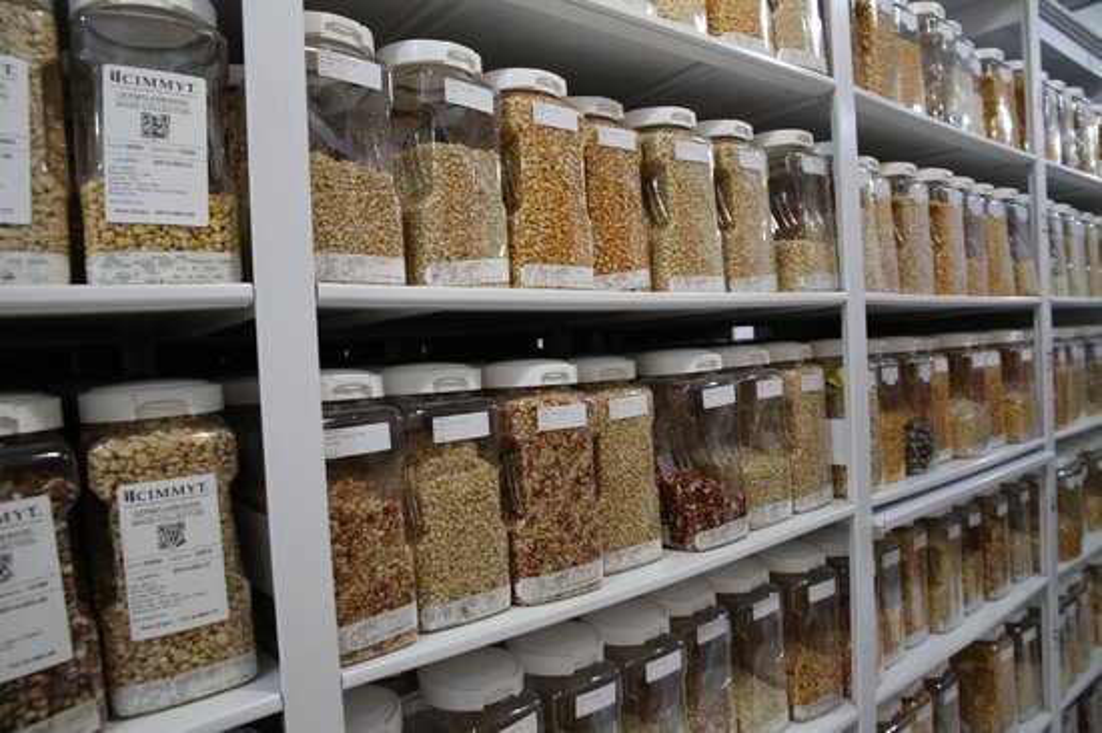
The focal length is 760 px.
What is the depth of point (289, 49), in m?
0.641
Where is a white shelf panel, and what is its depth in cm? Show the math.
Location: (588, 601)
Endpoints: (343, 677), (852, 509)
Apparent span = √((852 - 343)² + (677 - 509)²) = 536 px
Actual span ≈ 55.7 cm
Depth = focal length · actual span / apparent span = 760 · 55.7 / 536 = 79.0 cm
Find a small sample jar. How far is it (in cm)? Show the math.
Location: (451, 493)
Endpoints: (435, 363), (467, 621)
Apparent span = √((467 - 435)² + (621 - 363)²) = 260 px
Actual span ≈ 25.9 cm
Depth = focal length · actual span / apparent span = 760 · 25.9 / 260 = 75.7 cm
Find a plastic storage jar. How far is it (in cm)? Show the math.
Location: (147, 525)
Endpoints: (151, 381), (179, 701)
Apparent span = √((179 - 151)² + (701 - 381)²) = 321 px
Actual span ≈ 25.7 cm
Depth = focal length · actual span / apparent span = 760 · 25.7 / 321 = 60.8 cm
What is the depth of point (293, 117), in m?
0.639
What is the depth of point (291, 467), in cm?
63.1
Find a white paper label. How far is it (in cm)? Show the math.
Location: (173, 555)
Endpoints: (171, 479), (175, 631)
Apparent span = √((175 - 171)² + (631 - 479)²) = 152 px
Actual span ≈ 12.0 cm
Depth = focal length · actual span / apparent span = 760 · 12.0 / 152 = 60.0 cm
